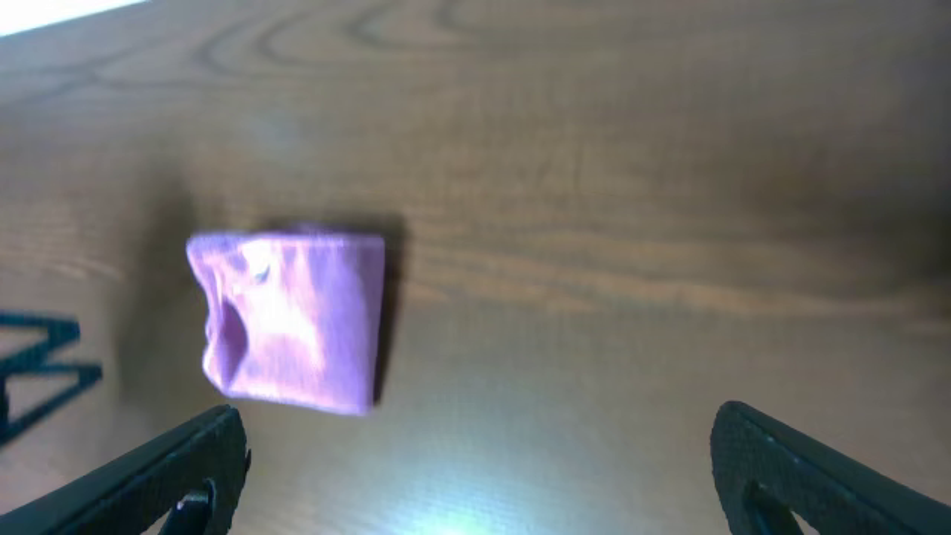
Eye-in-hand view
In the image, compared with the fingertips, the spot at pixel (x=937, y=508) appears lower.
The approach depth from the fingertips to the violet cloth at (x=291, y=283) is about 21 cm.
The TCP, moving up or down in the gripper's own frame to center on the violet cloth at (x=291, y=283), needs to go 7 cm down.
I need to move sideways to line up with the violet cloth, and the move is 12 cm to the left.
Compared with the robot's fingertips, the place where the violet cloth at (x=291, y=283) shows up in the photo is higher.
